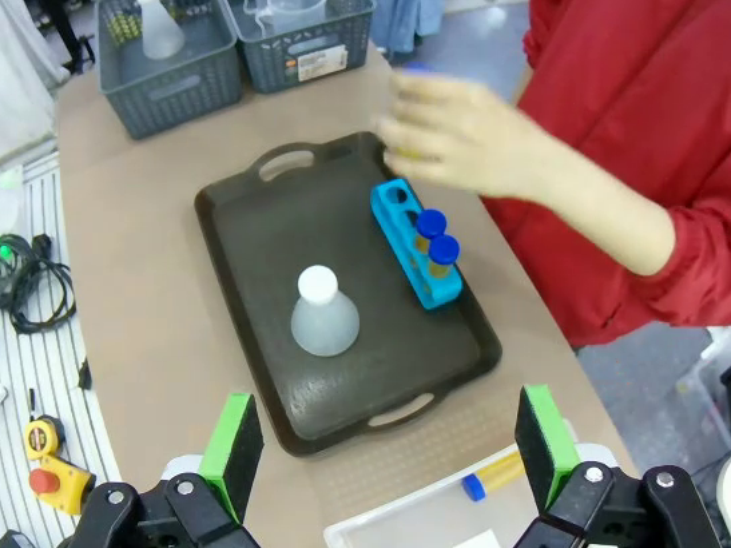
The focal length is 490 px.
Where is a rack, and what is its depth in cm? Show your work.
Position in the image: (394, 207)
Edge pixels: (384, 183), (447, 302)
Span in pixels = √((447 - 384)² + (302 - 183)²) = 135 px
Actual span ≈ 17.4 cm
Depth = focal length · actual span / span in pixels = 490 · 17.4 / 135 = 63.2 cm
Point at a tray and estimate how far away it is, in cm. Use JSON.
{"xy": [254, 281], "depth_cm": 61.9}
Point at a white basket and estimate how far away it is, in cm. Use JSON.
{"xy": [394, 521], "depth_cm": 50.6}
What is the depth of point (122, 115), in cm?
64.9
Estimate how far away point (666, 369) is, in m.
1.523
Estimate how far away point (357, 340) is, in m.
0.594
